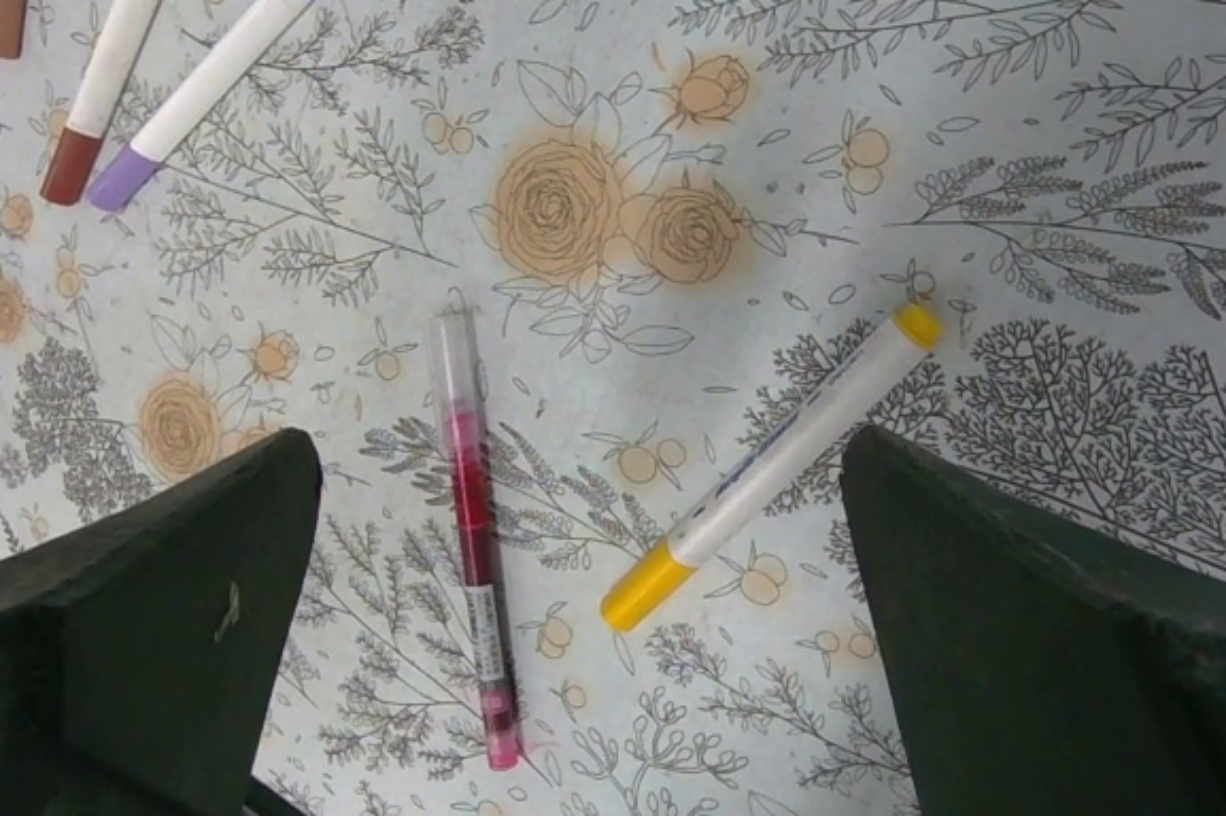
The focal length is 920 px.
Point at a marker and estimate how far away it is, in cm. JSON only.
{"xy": [904, 338], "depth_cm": 22.3}
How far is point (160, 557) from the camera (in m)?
0.09
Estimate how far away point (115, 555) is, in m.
0.09
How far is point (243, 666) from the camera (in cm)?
11.6
